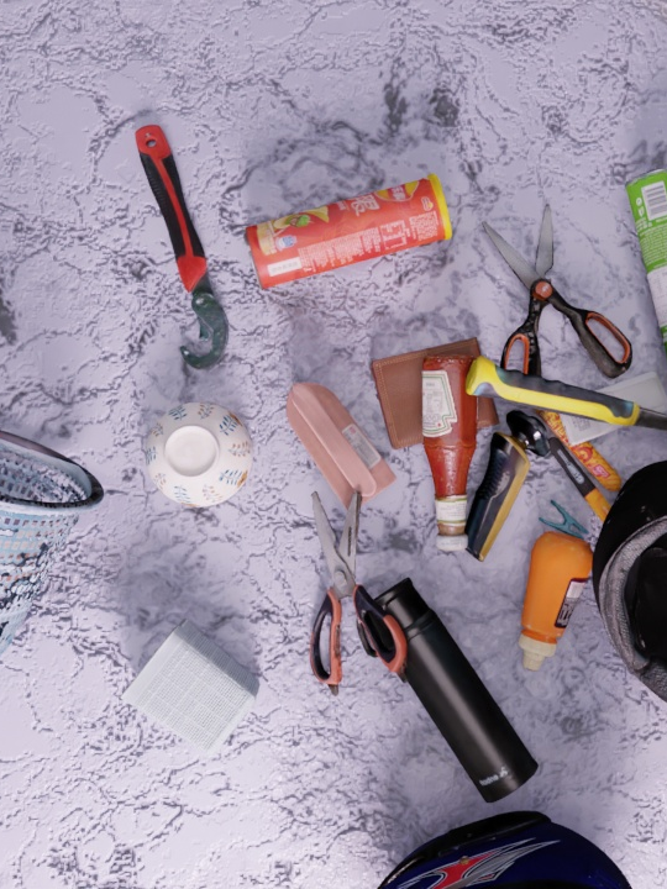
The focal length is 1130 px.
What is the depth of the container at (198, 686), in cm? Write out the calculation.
Edge pixels: (151, 657), (238, 723)
True span across the line of sight ≈ 11.3 cm
Span in the image = √((238 − 151)² + (723 − 657)²) = 109 px
Distance = focal length × true span ÷ span in the image = 1130 × 11.3 ÷ 109 = 117.1 cm
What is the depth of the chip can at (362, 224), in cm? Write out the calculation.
Edge pixels: (253, 260), (446, 204)
True span across the line of sight ≈ 21.5 cm
Span in the image = √((446 − 253)² + (260 − 204)²) = 201 px
Distance = focal length × true span ÷ span in the image = 1130 × 21.5 ÷ 201 = 120.9 cm
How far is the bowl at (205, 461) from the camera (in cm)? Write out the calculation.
Edge pixels: (145, 455), (253, 455)
True span across the line of sight ≈ 11.4 cm
Span in the image = 253 − 145 = 108 px
Distance = focal length × true span ÷ span in the image = 1130 × 11.4 ÷ 108 = 119.3 cm
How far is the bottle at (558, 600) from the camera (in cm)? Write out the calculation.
Edge pixels: (558, 530), (537, 669)
True span across the line of sight ≈ 15.0 cm
Span in the image = √((558 − 537)² + (669 − 530)²) = 141 px
Distance = focal length × true span ÷ span in the image = 1130 × 15.0 ÷ 141 = 120.2 cm
